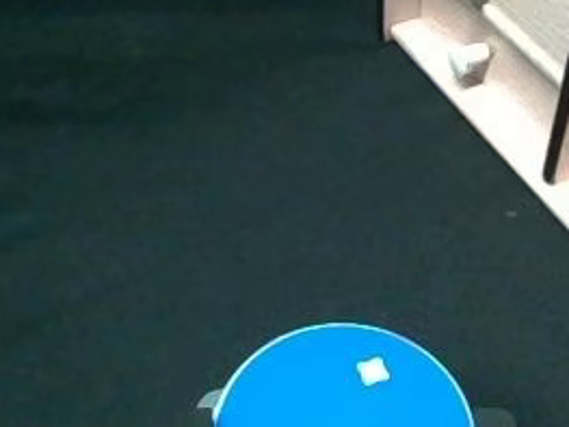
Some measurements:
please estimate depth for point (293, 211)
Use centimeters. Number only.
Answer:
30
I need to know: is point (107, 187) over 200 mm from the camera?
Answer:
Yes.
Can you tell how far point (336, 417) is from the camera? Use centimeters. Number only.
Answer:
16
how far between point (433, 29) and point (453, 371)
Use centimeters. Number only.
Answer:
16
